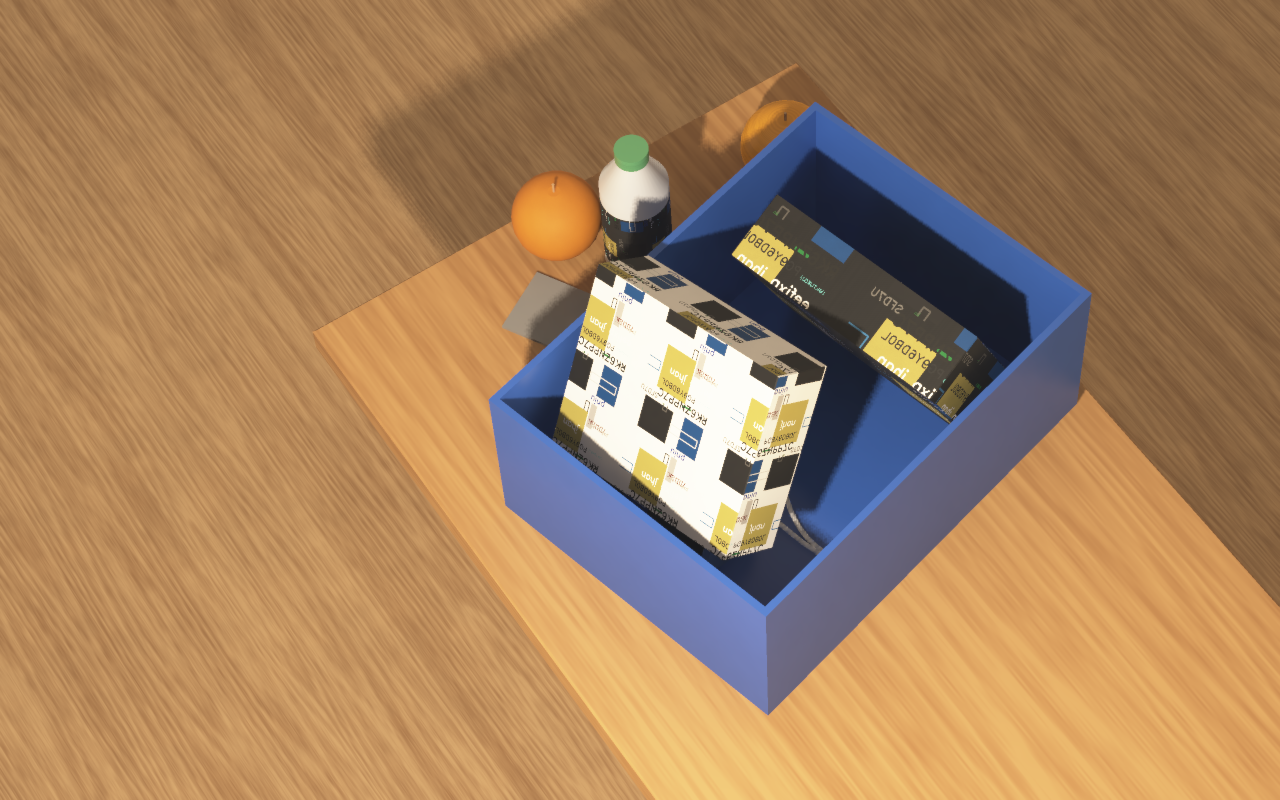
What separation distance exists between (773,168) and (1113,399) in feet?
3.100

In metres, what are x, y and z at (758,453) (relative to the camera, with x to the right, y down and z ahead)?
(0.092, 0.042, 2.475)

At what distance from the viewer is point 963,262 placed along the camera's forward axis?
106.24 inches

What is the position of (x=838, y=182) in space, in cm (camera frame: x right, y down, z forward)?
(17.3, -18.9, 276.3)

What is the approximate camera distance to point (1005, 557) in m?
2.659

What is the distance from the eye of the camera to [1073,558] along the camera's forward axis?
2.656 meters

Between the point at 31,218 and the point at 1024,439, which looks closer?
the point at 1024,439

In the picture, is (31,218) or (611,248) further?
(31,218)

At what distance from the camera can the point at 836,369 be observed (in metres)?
2.762

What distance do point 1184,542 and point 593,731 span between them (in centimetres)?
88.2

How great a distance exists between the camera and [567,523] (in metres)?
2.627

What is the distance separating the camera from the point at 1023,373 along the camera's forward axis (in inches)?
101.52

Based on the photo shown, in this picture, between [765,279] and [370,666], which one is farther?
[370,666]

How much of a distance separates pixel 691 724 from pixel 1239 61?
59.83 inches

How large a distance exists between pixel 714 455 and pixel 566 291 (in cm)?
36.8

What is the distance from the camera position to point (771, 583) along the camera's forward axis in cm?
265.2

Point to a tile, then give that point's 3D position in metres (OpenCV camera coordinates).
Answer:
[546,309], at (-0.083, -0.080, 2.809)

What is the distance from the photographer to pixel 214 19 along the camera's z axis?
3.882m
